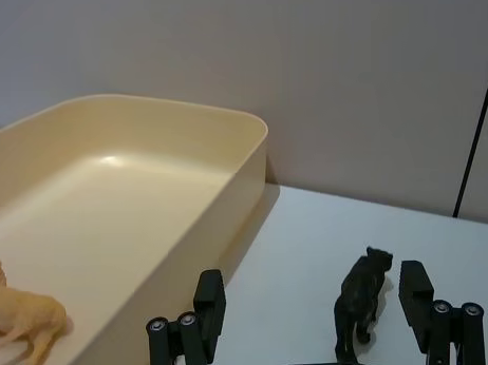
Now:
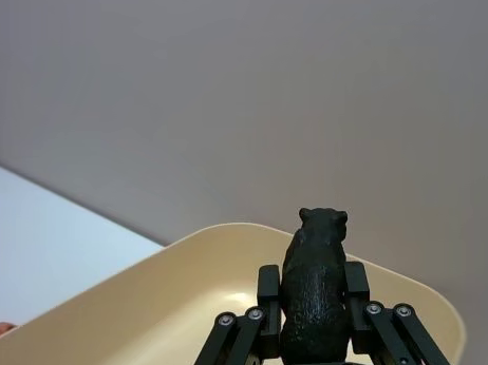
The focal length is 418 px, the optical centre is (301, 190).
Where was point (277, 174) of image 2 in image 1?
[122, 47]
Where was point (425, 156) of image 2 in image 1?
[225, 10]
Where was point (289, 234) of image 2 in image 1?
[143, 98]
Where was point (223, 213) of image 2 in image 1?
[85, 94]
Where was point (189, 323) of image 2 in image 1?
[72, 181]
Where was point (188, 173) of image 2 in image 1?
[45, 63]
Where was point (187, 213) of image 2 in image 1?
[53, 102]
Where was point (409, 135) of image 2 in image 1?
out of view
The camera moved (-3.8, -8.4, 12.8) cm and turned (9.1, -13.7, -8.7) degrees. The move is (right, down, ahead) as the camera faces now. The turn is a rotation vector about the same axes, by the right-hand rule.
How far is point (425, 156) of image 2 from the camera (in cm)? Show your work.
Match in image 1: (225, 10)
Lens distortion: small
With the camera's turn undone = (225, 10) rotated by (-9.1, 13.7, 8.7) degrees = (348, 84)
Disparity in x = 348 - 425 = -77 px
Pixels from centre = 348 - 301 = 47 px
Depth = (focal length * move right - pixels from centre * move ahead) / disparity = (418 * (-3.8) - 47 * 12.8) / (-77) = (-1588.4 - 601.6) / (-77) = -2190 / (-77) = 28.4 cm
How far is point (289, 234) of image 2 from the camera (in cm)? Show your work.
Match in image 1: (143, 98)
Lens distortion: small
With the camera's turn undone = (143, 98) rotated by (-9.1, 13.7, 8.7) degrees = (261, 155)
Disparity in y = 155 - 234 = -79 px
Pixels from centre = 155 - 190 = -35 px
Depth = (focal length * move down - pixels from centre * move ahead) / disparity = (418 * (-8.4) - (-35) * 12.8) / (-79) = (-3511.2 - (-448)) / (-79) = -3063.2 / (-79) = 38.8 cm
